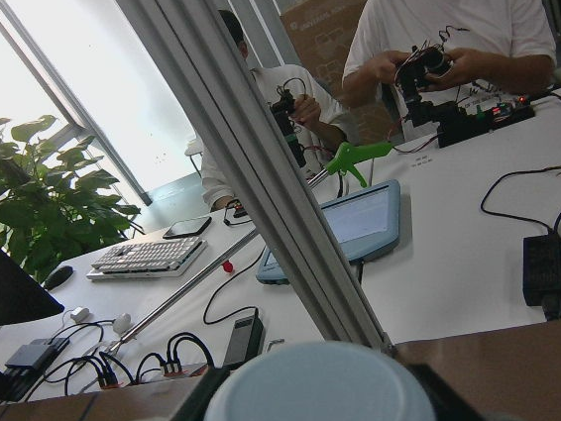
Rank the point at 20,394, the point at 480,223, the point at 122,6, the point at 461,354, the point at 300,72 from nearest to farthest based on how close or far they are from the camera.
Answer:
the point at 122,6
the point at 461,354
the point at 480,223
the point at 20,394
the point at 300,72

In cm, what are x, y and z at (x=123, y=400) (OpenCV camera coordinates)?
(-24.5, 29.7, 71.5)

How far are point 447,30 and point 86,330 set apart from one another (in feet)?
4.110

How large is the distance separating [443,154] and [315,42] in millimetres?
1927

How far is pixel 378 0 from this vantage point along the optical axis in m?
1.360

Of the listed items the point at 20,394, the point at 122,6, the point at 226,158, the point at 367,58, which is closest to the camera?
the point at 122,6

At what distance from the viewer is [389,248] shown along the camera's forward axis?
81.4cm

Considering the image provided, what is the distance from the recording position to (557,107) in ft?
3.098

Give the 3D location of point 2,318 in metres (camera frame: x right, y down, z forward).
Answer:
(-0.613, 0.238, 1.011)

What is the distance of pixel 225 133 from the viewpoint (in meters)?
0.401

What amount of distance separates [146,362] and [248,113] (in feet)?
2.008

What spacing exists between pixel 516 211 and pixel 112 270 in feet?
3.411

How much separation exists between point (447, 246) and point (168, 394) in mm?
503

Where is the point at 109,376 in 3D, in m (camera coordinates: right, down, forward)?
(-0.316, 0.308, 0.848)

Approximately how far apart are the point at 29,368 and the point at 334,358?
3.782ft

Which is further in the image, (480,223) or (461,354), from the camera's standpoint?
(480,223)

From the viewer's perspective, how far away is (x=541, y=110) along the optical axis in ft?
3.165

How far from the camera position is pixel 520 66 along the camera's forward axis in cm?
119.7

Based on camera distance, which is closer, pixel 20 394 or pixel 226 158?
pixel 226 158

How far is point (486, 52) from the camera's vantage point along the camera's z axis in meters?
1.176

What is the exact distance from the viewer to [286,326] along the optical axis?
0.794 meters

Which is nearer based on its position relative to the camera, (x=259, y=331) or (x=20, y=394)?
(x=259, y=331)

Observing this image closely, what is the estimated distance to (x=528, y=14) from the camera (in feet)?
4.160
